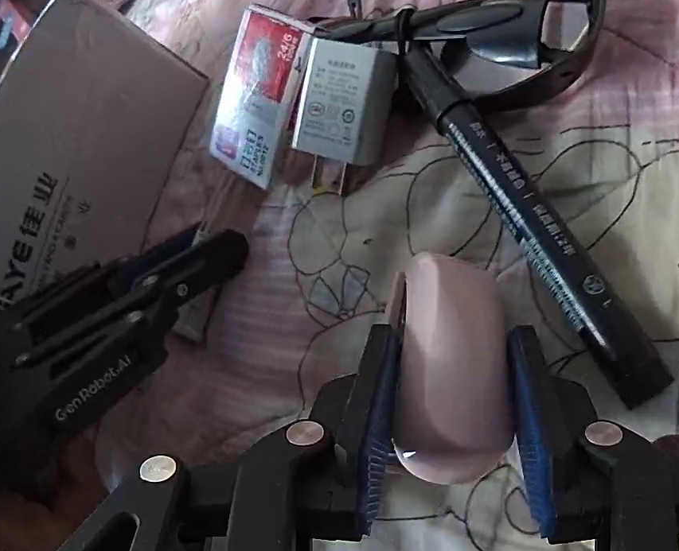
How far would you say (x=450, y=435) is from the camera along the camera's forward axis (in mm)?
99

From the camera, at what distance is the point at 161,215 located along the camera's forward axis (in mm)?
282

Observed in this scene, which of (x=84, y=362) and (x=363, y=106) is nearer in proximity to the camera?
(x=84, y=362)

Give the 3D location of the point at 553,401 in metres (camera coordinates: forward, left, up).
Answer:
(0.086, -0.040, -0.025)

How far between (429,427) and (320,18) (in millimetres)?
220

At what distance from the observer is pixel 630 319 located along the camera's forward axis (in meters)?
0.10

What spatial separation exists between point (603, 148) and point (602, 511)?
0.10 meters

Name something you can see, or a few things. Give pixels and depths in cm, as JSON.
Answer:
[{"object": "pale pink oval case", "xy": [454, 371], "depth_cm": 10.6}]

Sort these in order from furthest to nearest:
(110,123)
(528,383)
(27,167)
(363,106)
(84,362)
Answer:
(110,123)
(27,167)
(363,106)
(84,362)
(528,383)

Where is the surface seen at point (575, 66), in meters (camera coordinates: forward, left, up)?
(0.125, -0.070, 0.063)

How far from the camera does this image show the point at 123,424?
0.810ft

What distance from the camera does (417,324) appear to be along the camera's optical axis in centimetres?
11.9

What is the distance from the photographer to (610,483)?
66 mm

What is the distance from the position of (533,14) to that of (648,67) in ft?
0.13

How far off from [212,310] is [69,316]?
6.9 centimetres

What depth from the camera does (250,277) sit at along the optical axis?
0.21 metres

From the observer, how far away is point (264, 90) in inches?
7.37

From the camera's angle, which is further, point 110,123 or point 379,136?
point 110,123
